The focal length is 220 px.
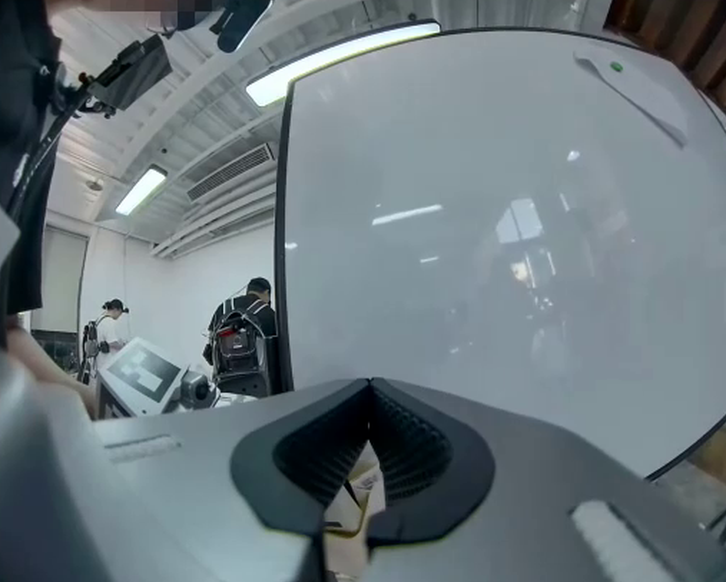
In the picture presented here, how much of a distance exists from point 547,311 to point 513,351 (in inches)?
2.50

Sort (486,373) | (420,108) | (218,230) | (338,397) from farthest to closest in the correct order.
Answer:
(218,230), (420,108), (486,373), (338,397)

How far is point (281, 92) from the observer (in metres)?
0.98

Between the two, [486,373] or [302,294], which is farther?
[302,294]

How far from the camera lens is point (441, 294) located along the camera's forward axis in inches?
9.78

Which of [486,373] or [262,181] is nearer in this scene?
[486,373]

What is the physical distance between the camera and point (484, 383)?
227 millimetres

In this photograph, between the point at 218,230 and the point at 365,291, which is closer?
the point at 365,291

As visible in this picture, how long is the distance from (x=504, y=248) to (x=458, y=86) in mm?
290

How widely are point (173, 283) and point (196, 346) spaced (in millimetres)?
1347

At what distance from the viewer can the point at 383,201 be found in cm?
27.7

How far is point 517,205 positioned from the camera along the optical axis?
0.22 meters

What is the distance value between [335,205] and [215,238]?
137.00 inches

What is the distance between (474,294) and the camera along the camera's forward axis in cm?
23.7

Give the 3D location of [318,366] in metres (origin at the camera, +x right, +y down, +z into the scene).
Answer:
(-0.060, 0.101, 0.284)

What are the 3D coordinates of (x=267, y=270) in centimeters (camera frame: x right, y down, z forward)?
(-121.8, -25.1, 262.1)

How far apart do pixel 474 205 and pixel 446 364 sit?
200 millimetres

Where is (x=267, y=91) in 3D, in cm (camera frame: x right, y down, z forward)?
(-60.3, -120.1, 95.0)

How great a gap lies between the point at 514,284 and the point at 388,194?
19.8cm

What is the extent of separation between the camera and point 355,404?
8.9 cm

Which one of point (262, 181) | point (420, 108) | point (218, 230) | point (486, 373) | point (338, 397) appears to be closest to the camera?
point (338, 397)

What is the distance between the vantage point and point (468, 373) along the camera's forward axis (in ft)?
0.77

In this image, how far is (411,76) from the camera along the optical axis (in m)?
0.28
